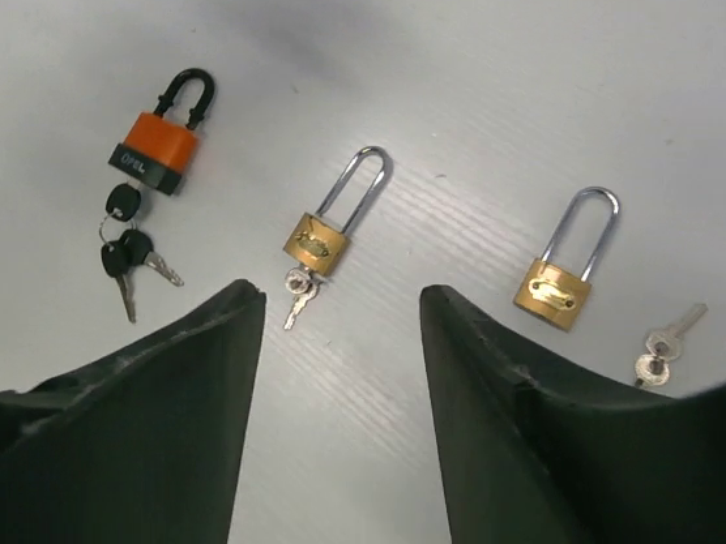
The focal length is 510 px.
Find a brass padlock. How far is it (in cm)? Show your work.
Pixel: (551, 292)
Edges: (541, 317), (605, 187)
Span in pixels = sqrt((605 - 541)**2 + (317 - 187)**2) = 145 px
True span ~ 7.6 cm
Depth = focal length * true span / span in pixels = 510 * 7.6 / 145 = 26.7 cm
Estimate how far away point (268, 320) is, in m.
0.304
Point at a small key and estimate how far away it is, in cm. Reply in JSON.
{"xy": [663, 342], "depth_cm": 24.8}
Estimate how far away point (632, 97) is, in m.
0.269
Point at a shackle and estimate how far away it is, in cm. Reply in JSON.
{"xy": [594, 191], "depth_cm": 26.7}
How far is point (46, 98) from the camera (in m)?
0.375
